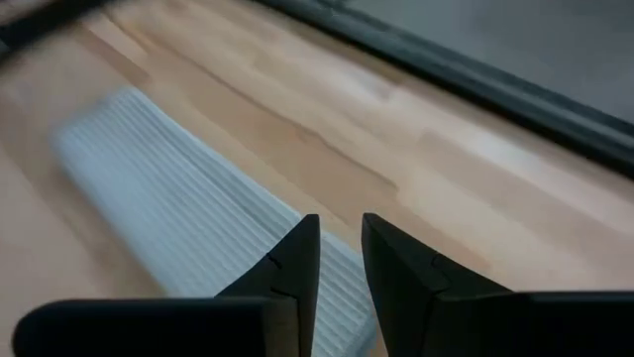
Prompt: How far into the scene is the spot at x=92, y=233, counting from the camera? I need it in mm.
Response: about 288 millimetres

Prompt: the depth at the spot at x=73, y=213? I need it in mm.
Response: about 301 millimetres

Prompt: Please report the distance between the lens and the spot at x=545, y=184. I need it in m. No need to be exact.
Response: about 0.28 metres

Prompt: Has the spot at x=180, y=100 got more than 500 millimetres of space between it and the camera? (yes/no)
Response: no

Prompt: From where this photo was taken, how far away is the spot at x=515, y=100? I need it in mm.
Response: about 312 millimetres

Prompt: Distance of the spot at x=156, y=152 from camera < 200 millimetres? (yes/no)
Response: no

